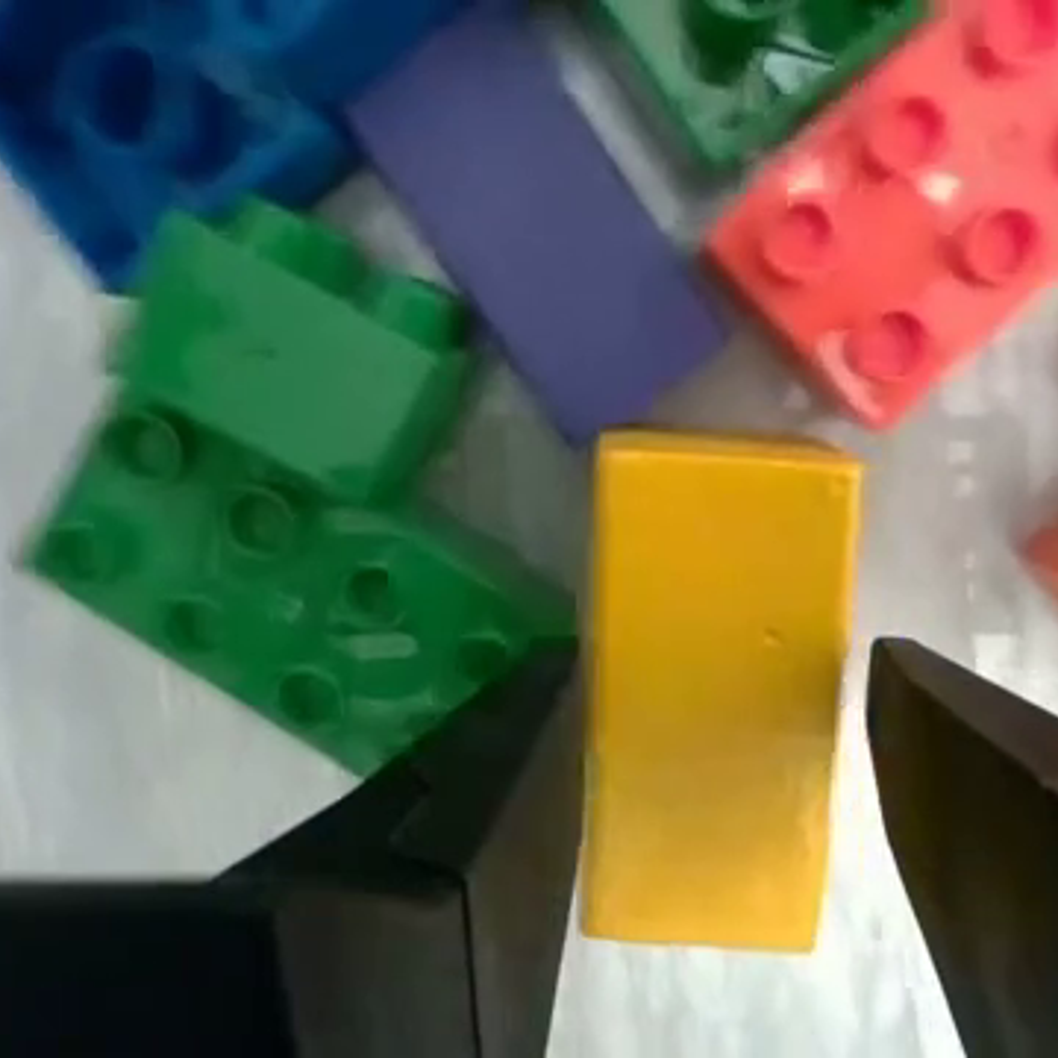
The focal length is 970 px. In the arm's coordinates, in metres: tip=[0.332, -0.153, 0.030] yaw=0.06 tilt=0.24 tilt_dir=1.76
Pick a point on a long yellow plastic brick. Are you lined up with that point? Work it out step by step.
Long yellow plastic brick: at (712, 683)
Going straight down, the gripper lands at: (713, 693)
Error right in the image ≈ 0.000 m
Error up in the image ≈ 0.001 m
Image right, in the arm's axes = (cos(yaw), sin(yaw)) = (cos(0.06), sin(0.06)) = (0.998, 0.060)
Image up, in the arm's axes = (-sin(yaw), cos(yaw)) = (-0.060, 0.998)
Move = error right × image right + error up × image up = 0.000 × (0.998, 0.060) + 0.001 × (-0.060, 0.998) = (0.000, 0.001) m
New position = tip + move = (0.332, -0.153) + (0.000, 0.001) = (0.332, -0.152) m
Length of the move = √(0.000² + 0.001²) = 0.001 m
Lined up (within 0.02 m)? 0.001 < 0.02, so yes
